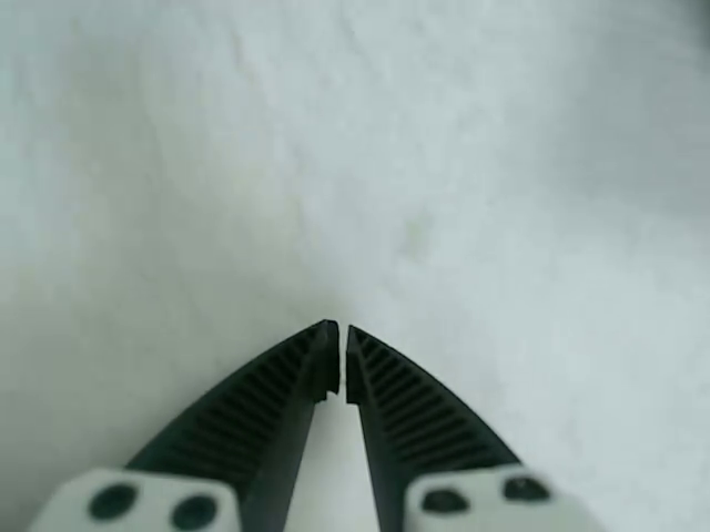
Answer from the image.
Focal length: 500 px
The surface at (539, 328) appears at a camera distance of 14 centimetres.
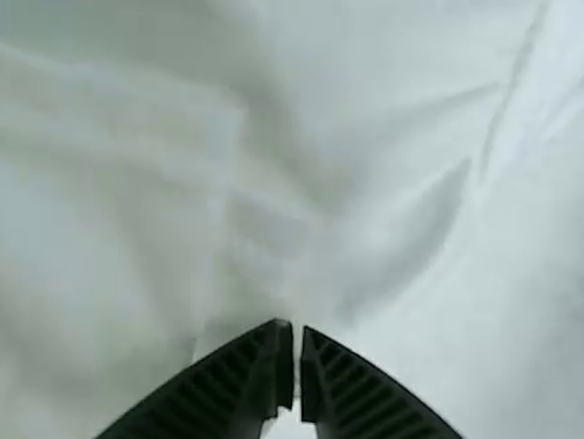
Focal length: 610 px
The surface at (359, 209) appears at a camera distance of 14 centimetres.
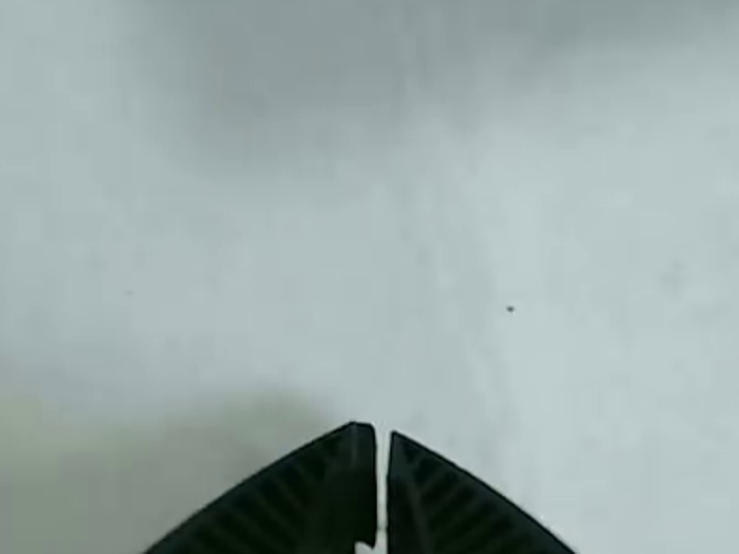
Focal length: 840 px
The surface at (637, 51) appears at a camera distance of 15 centimetres.
